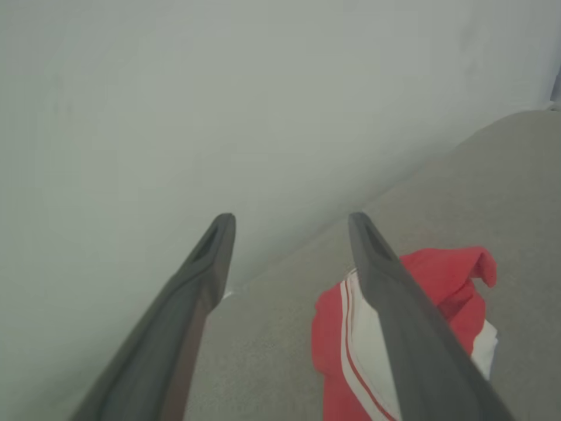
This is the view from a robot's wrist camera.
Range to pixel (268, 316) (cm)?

Approximately 34.9 cm.

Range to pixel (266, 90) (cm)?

Approximately 43.2 cm.

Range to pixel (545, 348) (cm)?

Approximately 23.4 cm.

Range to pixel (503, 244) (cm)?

Approximately 32.2 cm.

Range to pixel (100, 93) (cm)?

Approximately 35.6 cm.

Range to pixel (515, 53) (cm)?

Approximately 60.7 cm.

